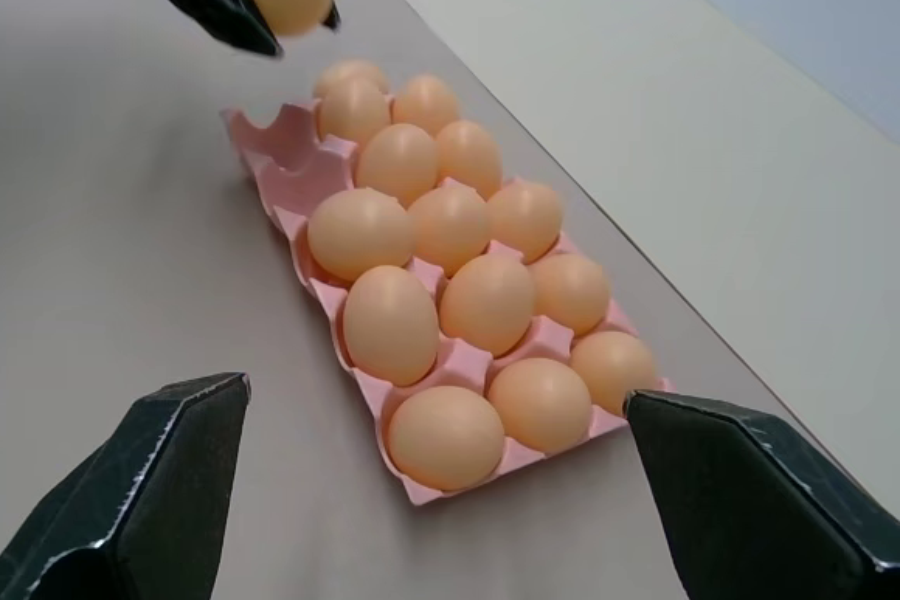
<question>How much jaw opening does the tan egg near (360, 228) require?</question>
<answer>From the image, the width of the tan egg near (360, 228) is estimated at 1.8 inches.</answer>
